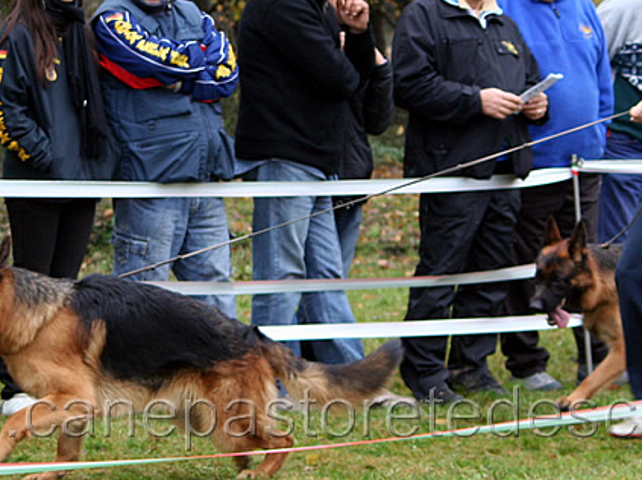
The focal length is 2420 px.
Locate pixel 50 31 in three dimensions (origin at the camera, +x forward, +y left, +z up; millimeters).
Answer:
(11766, 1316, 1017)

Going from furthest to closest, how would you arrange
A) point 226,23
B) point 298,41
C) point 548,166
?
point 226,23 → point 548,166 → point 298,41

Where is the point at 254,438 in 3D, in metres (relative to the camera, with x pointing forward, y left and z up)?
(10.14, 0.28, -0.83)

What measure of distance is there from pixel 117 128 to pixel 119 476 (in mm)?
2565

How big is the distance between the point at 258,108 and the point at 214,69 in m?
0.35

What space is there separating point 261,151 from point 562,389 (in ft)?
9.04

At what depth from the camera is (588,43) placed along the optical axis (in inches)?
570

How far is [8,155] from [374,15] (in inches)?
1202

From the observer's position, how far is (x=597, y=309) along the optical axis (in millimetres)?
12970

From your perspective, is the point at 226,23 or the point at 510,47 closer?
the point at 510,47

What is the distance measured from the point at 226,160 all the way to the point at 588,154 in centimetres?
274

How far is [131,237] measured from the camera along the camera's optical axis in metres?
12.4

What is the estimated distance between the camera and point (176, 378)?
32.6 ft

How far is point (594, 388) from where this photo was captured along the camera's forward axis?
12.7m

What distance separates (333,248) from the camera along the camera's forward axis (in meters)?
13.3

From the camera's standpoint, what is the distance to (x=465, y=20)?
13.5 m

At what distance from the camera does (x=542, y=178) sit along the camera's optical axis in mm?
14047

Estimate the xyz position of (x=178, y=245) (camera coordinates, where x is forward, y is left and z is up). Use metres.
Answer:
(12.76, 0.75, -0.03)

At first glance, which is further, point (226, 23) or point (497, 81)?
point (226, 23)

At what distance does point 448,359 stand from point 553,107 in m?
1.63

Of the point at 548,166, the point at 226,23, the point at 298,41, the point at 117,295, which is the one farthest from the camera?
the point at 226,23

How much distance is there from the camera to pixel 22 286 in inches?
387

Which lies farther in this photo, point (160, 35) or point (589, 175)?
point (589, 175)
